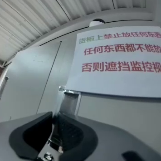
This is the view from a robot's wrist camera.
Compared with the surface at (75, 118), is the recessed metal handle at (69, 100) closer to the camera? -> no
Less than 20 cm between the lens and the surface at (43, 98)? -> yes
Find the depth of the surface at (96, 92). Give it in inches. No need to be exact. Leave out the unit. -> 5
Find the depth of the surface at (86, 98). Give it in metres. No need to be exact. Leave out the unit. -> 0.12
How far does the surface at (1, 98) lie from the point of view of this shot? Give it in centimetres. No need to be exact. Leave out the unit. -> 15
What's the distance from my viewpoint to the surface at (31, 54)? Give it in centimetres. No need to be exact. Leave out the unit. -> 20
